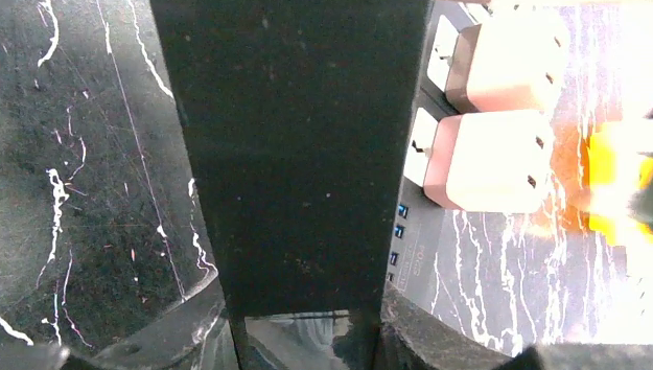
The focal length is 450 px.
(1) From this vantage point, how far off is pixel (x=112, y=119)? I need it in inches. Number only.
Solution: 5.7
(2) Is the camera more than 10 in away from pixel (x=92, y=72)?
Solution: No
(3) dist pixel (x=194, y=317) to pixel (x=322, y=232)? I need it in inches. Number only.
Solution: 1.4
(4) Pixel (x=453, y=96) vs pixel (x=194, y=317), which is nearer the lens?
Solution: pixel (x=194, y=317)
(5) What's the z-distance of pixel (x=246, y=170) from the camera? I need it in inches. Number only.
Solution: 2.7
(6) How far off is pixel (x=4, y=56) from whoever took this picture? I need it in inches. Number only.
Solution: 4.9
